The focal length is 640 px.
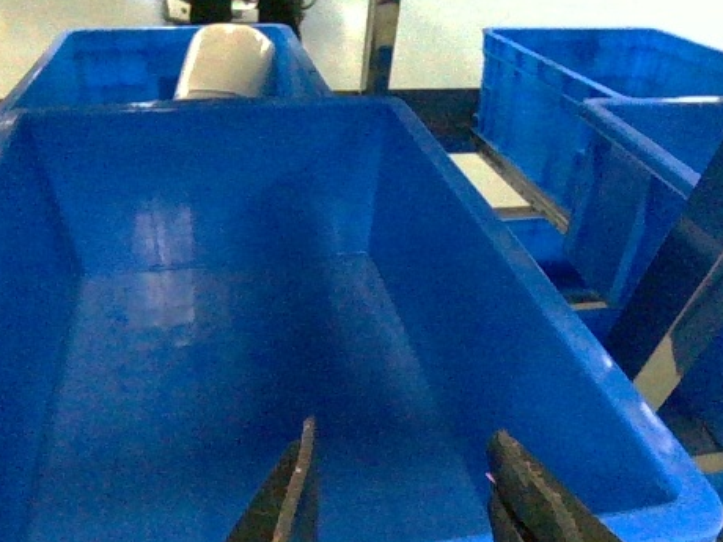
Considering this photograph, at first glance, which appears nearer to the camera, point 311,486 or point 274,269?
point 311,486

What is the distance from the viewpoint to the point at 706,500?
24.4cm

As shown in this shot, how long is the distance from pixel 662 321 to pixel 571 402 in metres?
0.09

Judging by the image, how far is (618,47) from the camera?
3.665 ft

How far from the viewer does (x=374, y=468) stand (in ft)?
1.51

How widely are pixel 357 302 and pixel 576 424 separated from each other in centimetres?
33.1

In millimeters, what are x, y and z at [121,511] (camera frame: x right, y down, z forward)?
(-165, 166, 415)

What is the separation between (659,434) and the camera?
0.27m

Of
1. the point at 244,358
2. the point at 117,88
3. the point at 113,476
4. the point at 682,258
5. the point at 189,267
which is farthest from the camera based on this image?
the point at 117,88

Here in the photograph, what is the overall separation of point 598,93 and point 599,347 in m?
0.49

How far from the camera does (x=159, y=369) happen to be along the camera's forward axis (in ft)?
1.75

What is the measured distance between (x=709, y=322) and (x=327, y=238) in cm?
39.6

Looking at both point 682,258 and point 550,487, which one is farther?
point 682,258

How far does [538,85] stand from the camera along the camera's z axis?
2.882 ft

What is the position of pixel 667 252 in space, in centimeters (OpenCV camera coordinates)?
(17.4, -1.0, 36.4)

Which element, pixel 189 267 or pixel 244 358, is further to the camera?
pixel 189 267

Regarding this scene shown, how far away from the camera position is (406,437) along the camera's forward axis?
48.5cm

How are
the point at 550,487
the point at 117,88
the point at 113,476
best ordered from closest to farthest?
the point at 550,487 < the point at 113,476 < the point at 117,88

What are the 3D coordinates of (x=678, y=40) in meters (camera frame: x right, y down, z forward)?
(0.507, -0.370, 1.051)

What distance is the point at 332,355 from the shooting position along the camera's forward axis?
56.1 centimetres

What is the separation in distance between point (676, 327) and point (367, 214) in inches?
14.22

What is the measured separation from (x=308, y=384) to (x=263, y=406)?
1.78 inches

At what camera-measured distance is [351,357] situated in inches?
22.04
